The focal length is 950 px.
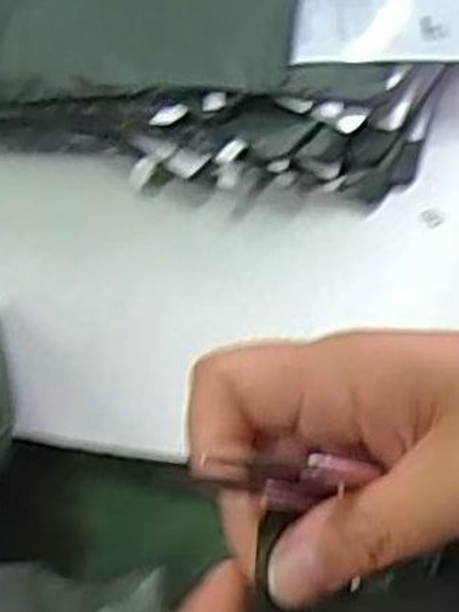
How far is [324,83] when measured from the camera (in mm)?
635

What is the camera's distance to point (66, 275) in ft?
2.01

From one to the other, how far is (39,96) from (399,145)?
25.4cm

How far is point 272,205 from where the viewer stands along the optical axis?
63.2 centimetres

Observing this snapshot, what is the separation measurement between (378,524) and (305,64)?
464mm

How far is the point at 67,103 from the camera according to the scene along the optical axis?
0.66 m

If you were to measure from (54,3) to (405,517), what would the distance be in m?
0.59

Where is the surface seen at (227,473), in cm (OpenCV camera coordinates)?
(0.0, 4.2, 24.0)

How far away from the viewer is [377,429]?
0.778 feet

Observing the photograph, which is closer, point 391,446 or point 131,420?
point 391,446

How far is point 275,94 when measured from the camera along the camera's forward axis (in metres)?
0.63

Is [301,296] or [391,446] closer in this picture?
[391,446]

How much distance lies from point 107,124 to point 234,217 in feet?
0.37

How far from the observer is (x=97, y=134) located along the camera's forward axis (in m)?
0.66

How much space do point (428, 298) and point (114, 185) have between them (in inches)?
9.18

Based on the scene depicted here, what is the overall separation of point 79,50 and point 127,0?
0.05 metres

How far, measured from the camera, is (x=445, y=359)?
0.792ft

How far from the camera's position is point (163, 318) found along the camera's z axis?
0.58 m

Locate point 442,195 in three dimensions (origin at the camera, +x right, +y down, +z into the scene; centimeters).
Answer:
(14.4, -7.5, 62.9)

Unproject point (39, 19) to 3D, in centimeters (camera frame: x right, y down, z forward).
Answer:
(-14.2, -21.6, 71.9)
